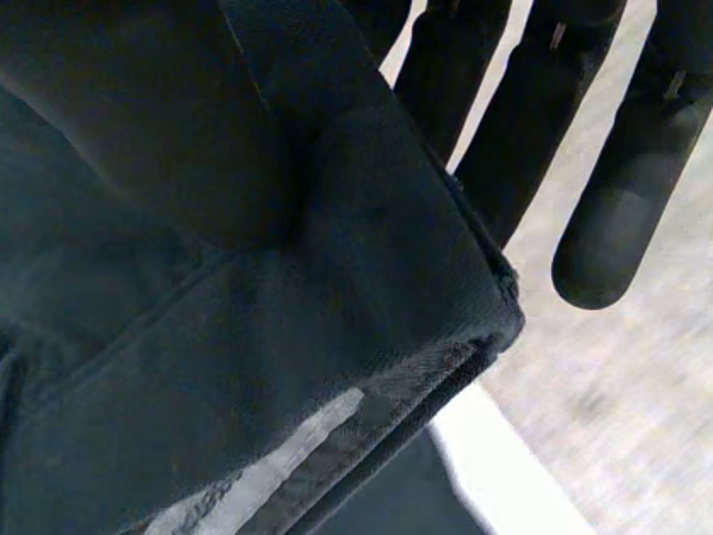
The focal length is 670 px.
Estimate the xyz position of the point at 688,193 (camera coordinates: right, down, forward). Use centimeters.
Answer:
(26.8, -6.0, 53.1)

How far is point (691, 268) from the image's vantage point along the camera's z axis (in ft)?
1.728

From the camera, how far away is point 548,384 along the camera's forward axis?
1.874 feet

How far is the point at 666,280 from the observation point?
21.05 inches

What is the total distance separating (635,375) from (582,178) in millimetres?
172

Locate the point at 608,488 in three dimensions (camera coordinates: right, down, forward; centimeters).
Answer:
(21.0, 18.4, 54.5)

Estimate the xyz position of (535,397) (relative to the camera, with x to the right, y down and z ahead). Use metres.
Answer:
(0.156, 0.114, 0.576)

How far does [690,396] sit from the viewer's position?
52.2 centimetres

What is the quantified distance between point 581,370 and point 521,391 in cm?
5.5

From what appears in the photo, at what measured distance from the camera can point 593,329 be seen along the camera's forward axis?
55.8 cm

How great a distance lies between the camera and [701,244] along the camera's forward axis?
1.720 feet

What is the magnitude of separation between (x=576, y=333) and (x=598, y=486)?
12.9 centimetres

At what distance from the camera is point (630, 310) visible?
21.47 inches

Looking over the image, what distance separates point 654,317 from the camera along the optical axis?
537 millimetres

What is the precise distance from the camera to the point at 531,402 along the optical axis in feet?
1.894
